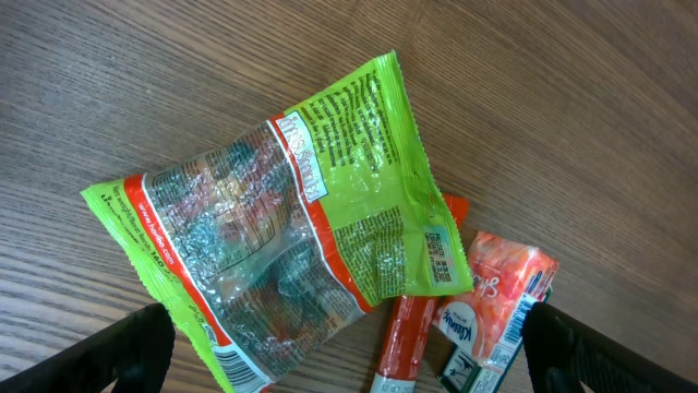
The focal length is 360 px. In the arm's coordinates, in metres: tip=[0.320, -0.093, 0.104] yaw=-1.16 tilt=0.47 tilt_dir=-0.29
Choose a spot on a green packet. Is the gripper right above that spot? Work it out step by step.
Green packet: pixel (295, 227)
Spot straight below the gripper: (291, 244)
Offset right in the image: about 0.002 m
Offset up in the image: about 0.009 m
Image right, in the arm's axes = (cos(yaw), sin(yaw)) = (cos(-1.16), sin(-1.16)) = (0.399, -0.917)
Image up, in the arm's axes = (-sin(yaw), cos(yaw)) = (0.917, 0.399)
Move = offset right * image right + offset up * image up = 0.002 * (0.399, -0.917) + 0.009 * (0.917, 0.399) = (0.009, 0.002) m
Target = tip + move = (0.320, -0.093) + (0.009, 0.002) = (0.329, -0.091) m
Distance to move = sqrt(0.009^2 + 0.002^2) = 0.009 m
Lined up (within 0.02 m)? 0.009 < 0.02, so yes
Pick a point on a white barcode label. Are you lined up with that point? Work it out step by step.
White barcode label: pixel (509, 338)
Spot straight below the gripper: (291, 244)
Offset right in the image: about 0.118 m
Offset up in the image: about -0.056 m
Image right, in the arm's axes = (cos(yaw), sin(yaw)) = (cos(-1.16), sin(-1.16)) = (0.399, -0.917)
Image up, in the arm's axes = (-sin(yaw), cos(yaw)) = (0.917, 0.399)
Move = offset right * image right + offset up * image up = 0.118 * (0.399, -0.917) + (-0.056) * (0.917, 0.399) = (-0.004, -0.131) m
Target = tip + move = (0.320, -0.093) + (-0.004, -0.131) = (0.316, -0.224) m
Distance to move = sqrt((-0.004)^2 + (-0.131)^2) = 0.131 m
Lined up (within 0.02 m)? 0.131 >= 0.02, so no
